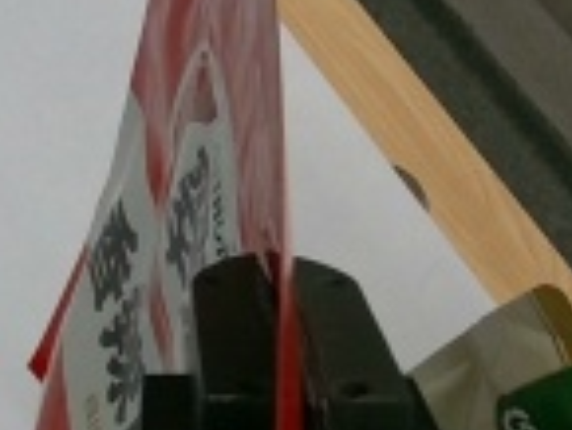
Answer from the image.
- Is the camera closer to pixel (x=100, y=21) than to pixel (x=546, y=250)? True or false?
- true
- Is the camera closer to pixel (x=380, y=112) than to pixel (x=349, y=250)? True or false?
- false
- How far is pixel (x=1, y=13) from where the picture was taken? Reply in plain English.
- Around 18.6 inches.
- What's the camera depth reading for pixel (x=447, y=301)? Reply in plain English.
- The camera is 19.5 inches from pixel (x=447, y=301).
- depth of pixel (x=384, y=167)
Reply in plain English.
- Around 20.8 inches.
